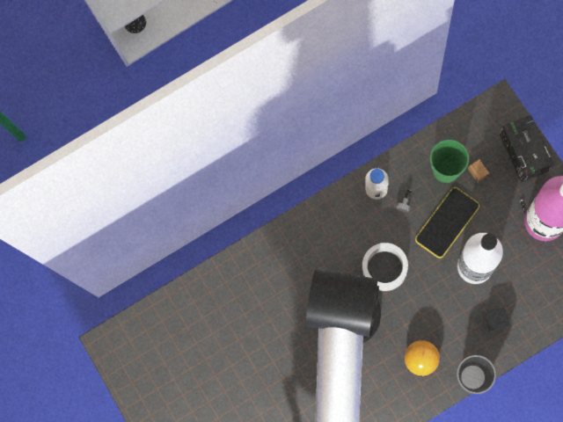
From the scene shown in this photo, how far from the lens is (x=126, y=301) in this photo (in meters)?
3.299

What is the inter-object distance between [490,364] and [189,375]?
0.635 metres

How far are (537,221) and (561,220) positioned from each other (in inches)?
3.92

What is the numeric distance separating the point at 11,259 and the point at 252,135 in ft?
3.178

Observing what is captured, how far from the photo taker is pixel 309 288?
2551 mm

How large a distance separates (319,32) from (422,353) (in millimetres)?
689

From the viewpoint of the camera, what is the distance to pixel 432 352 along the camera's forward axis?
244.3cm

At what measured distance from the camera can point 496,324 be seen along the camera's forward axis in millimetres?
2467

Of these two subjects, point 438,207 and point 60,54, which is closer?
point 438,207

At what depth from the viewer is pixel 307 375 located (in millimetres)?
2513

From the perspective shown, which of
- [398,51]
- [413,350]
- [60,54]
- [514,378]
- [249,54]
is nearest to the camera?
[249,54]

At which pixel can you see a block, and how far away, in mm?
(478, 170), 2553 mm

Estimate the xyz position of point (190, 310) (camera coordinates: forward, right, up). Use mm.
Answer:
(2559, -197, -216)

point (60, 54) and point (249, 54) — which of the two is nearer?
point (249, 54)

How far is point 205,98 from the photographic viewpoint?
2.351 metres

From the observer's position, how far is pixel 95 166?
235.3 cm

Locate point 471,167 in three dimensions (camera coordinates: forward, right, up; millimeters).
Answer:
(2556, 411, 94)

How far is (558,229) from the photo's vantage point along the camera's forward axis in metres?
2.412
